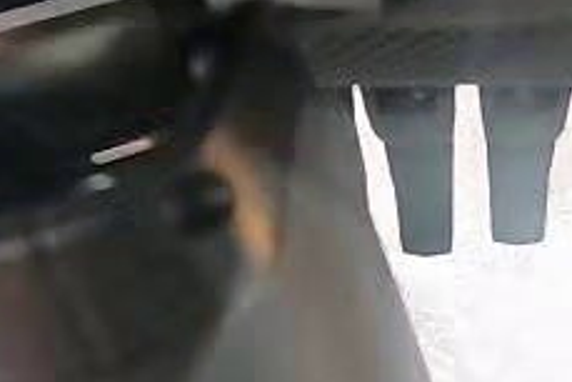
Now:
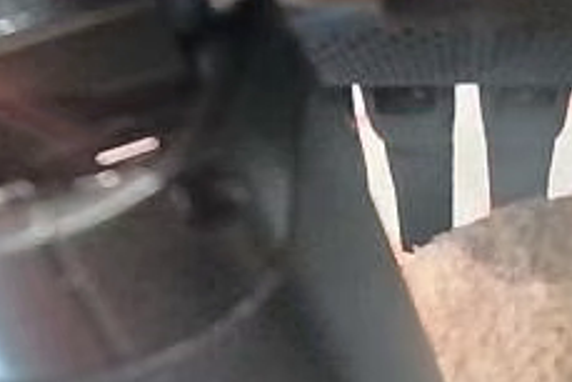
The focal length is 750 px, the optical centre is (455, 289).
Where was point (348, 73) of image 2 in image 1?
on the gripper
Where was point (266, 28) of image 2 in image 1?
on the gripper
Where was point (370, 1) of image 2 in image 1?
on the gripper
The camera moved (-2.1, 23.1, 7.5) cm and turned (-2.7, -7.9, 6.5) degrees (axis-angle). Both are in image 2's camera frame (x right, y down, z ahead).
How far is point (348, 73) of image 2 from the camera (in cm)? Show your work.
Match in image 1: it moves with the camera, so can't triangulate
Depth by eye ~ 7.3 cm
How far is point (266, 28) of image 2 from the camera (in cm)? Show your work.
Match in image 1: it moves with the camera, so can't triangulate
Depth by eye ~ 5.6 cm
